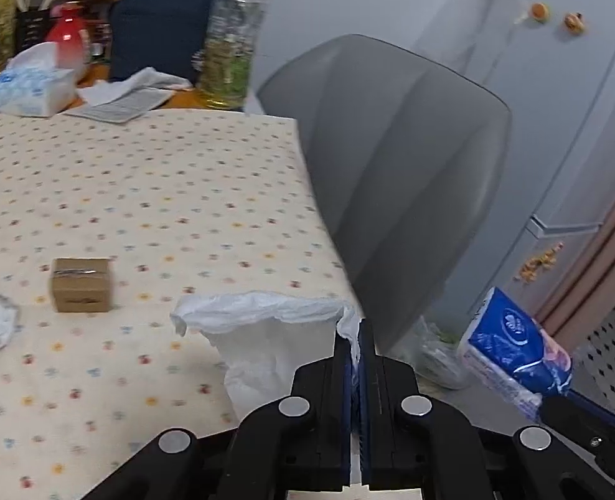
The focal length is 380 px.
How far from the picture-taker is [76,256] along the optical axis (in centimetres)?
28.6

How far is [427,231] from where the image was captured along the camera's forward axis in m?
0.552

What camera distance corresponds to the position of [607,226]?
1.041 m

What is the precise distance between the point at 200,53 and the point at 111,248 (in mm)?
428

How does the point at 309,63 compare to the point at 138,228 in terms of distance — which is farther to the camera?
the point at 309,63

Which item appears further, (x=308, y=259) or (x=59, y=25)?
(x=59, y=25)

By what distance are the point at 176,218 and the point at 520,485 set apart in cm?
35.1

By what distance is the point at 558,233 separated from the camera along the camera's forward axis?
37.19 inches

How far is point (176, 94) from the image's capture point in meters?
0.591

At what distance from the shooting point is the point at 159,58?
56.0 centimetres

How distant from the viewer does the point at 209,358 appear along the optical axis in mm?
254

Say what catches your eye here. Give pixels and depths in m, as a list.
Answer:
- crumpled white tissue (269, 341): 0.157 m
- grey padded chair (413, 160): 0.599 m
- tabletop (114, 185): 0.368 m
- small brown cardboard box (81, 285): 0.238 m

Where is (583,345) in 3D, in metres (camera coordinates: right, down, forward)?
(1.285, 0.470, 1.423)

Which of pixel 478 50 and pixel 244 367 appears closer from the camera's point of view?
pixel 244 367

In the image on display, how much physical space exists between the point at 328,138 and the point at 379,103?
0.373 ft

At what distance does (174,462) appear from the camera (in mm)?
63

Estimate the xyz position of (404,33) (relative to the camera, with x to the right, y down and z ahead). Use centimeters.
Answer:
(27.5, -64.3, 98.3)

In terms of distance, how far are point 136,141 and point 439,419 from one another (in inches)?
18.96
